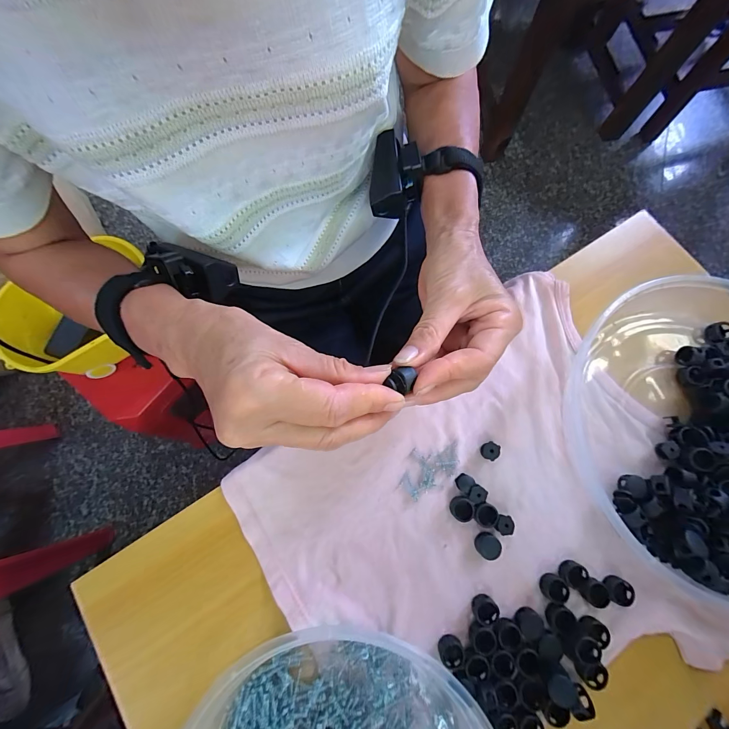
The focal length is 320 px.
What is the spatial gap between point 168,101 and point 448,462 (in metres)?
0.294

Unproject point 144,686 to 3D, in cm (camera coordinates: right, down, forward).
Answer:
(-15.5, 22.6, 22.8)

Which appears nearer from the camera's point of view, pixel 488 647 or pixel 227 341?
pixel 227 341

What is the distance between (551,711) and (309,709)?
0.535 ft

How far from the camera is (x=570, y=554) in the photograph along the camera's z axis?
246 millimetres

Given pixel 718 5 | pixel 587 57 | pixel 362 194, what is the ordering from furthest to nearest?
pixel 587 57 → pixel 718 5 → pixel 362 194

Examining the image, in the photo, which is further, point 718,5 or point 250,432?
point 718,5

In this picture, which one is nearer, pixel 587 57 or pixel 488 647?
pixel 488 647

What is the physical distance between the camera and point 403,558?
246 mm

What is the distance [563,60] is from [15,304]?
1457 mm

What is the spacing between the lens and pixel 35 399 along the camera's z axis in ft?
2.694

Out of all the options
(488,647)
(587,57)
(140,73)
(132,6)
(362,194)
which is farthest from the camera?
(587,57)

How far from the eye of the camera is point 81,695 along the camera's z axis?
0.607 m

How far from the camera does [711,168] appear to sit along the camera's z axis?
3.039 ft

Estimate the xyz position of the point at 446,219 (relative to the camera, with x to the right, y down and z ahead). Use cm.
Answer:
(6.3, -11.3, 25.1)

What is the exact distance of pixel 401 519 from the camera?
252mm

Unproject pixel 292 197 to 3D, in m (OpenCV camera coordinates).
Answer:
(-0.060, -0.138, 0.269)

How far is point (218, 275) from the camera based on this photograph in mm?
256

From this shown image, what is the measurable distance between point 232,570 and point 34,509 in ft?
2.854

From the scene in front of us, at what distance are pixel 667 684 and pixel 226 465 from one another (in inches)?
31.01

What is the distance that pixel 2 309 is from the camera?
49.1cm

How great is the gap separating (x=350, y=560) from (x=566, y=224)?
1.011 metres

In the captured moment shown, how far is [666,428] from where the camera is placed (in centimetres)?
26.3
